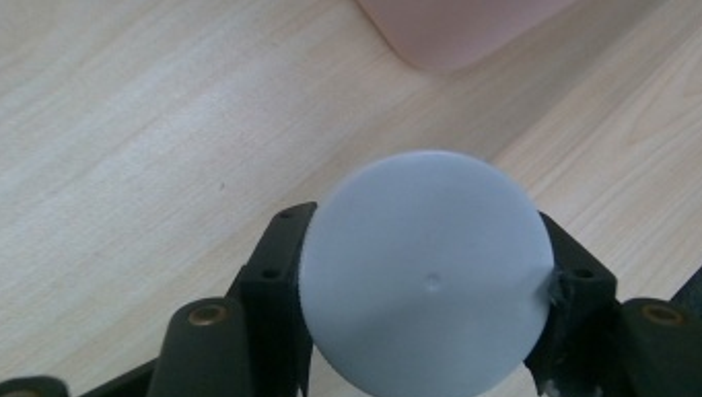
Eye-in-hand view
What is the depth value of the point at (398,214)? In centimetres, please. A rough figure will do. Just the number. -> 8
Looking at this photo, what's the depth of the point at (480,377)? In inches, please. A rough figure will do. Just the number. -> 3
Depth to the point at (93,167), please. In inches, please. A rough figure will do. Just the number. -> 6
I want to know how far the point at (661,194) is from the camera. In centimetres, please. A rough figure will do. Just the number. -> 20
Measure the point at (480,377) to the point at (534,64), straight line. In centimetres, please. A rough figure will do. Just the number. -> 15
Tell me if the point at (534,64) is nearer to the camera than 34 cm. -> yes
